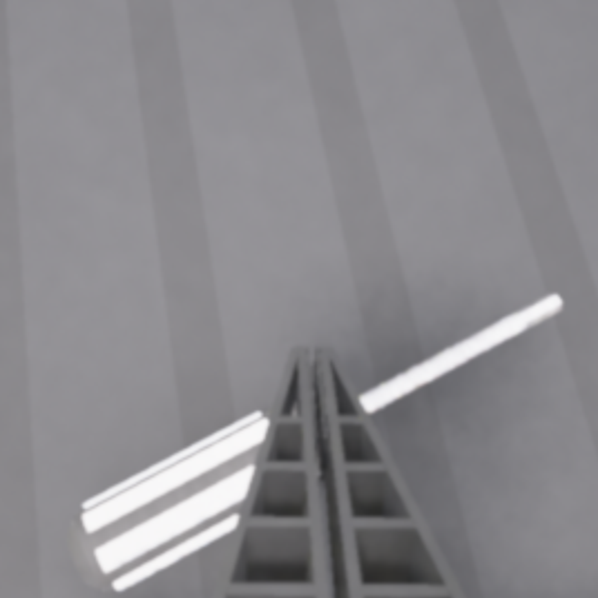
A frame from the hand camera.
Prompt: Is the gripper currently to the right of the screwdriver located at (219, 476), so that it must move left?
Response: yes

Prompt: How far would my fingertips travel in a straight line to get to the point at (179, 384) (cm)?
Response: 4.5 cm

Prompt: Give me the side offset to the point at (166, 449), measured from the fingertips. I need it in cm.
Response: left 3.0 cm

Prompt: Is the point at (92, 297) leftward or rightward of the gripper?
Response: left

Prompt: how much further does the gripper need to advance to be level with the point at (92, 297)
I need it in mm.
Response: 41 mm

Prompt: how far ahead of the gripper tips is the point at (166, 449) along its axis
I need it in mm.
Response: 15 mm

